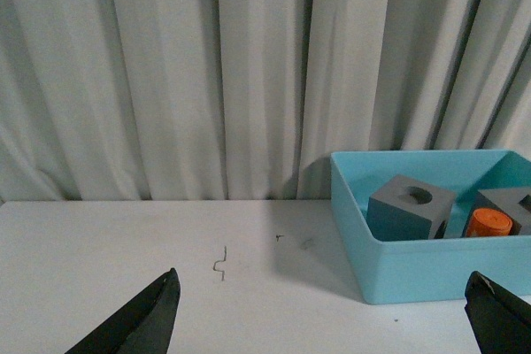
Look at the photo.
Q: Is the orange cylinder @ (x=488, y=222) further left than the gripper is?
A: No.
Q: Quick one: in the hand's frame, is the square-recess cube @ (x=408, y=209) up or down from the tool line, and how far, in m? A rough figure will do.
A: Down by 0.16 meters.
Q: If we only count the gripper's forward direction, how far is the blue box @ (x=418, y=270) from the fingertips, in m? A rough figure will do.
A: 0.23 meters.
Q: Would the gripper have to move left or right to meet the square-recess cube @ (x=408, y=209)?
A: Right.
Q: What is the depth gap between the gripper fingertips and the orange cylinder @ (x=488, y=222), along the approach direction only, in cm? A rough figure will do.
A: 29 centimeters.
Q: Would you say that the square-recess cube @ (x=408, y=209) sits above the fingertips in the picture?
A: Yes.
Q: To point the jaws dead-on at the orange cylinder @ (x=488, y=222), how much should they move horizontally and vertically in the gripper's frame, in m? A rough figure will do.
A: Right by 0.25 meters, down by 0.17 meters.
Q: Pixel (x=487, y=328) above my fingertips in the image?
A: No.
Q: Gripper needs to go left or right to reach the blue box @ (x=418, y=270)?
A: Right.
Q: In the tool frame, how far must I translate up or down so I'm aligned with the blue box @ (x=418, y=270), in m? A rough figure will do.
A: Down by 0.20 meters.
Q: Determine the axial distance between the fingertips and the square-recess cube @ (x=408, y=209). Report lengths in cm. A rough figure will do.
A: 31 centimeters.
